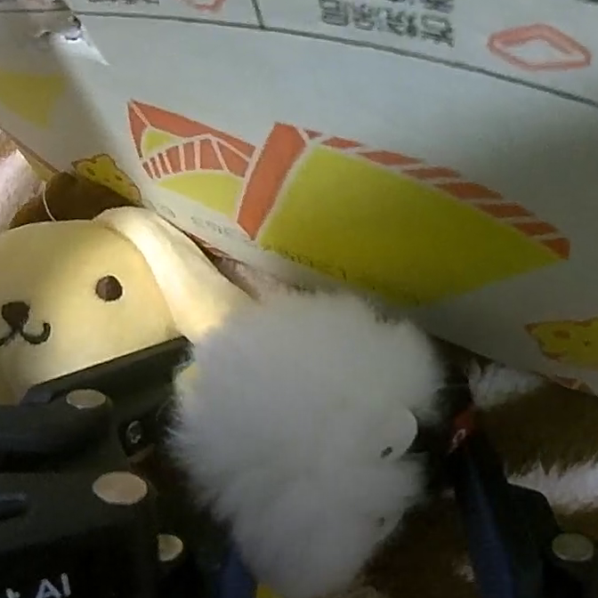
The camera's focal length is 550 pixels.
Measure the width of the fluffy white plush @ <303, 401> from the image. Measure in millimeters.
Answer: 45 millimeters
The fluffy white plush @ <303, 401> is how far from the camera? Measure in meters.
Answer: 0.082 meters
